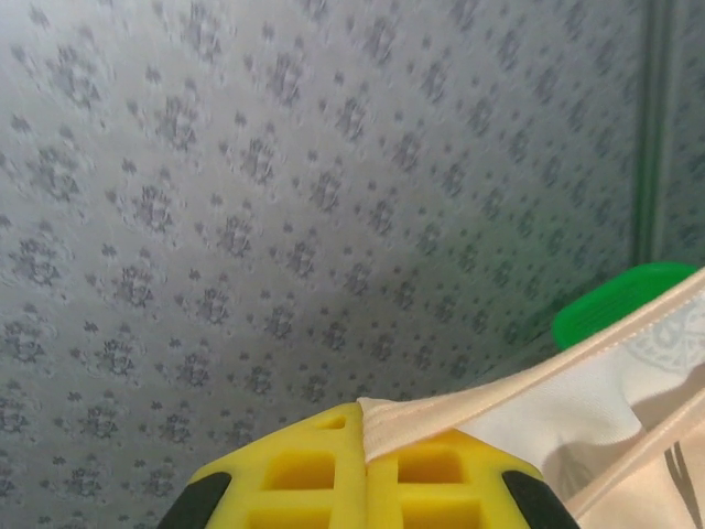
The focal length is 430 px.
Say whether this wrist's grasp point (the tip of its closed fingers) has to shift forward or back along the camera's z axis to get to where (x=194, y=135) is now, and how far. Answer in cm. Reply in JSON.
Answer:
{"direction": "forward", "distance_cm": 33.0}

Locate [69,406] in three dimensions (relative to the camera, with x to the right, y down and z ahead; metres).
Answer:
(-0.316, 0.155, 0.469)

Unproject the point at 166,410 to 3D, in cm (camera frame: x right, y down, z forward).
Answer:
(-23.3, 17.7, 52.4)

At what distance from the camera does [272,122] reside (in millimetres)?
451

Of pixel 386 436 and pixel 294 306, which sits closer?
pixel 386 436

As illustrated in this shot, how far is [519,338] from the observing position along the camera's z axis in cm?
78.5

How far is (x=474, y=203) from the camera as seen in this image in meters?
0.62

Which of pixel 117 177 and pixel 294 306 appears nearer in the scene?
pixel 117 177

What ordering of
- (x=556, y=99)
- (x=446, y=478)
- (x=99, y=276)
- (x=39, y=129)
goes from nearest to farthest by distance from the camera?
(x=446, y=478) < (x=39, y=129) < (x=99, y=276) < (x=556, y=99)

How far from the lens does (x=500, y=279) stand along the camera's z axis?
0.70 m

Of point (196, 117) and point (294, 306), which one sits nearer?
point (196, 117)

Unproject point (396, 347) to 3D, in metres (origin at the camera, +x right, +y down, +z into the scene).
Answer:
(0.058, 0.125, 0.655)

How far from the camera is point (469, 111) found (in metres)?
0.55

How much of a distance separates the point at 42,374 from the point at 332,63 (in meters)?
0.44

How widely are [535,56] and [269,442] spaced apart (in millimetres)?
634

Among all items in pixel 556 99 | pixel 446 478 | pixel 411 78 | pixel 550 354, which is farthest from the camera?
pixel 550 354

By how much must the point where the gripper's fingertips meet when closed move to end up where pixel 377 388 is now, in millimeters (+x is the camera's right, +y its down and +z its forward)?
(29, 156, 576)

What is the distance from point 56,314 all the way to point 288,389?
11.43 inches

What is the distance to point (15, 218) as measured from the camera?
15.12 inches

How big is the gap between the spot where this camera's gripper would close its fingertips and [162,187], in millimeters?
404

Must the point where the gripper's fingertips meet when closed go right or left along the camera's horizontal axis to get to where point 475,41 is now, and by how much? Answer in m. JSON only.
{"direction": "right", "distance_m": 0.141}

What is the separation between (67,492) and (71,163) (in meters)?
0.39

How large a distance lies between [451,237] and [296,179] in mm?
249

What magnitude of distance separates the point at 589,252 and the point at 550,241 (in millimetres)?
118

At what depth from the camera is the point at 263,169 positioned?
0.47 metres

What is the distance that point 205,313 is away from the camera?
49.8 cm

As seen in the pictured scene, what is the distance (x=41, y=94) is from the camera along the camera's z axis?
36.0 centimetres
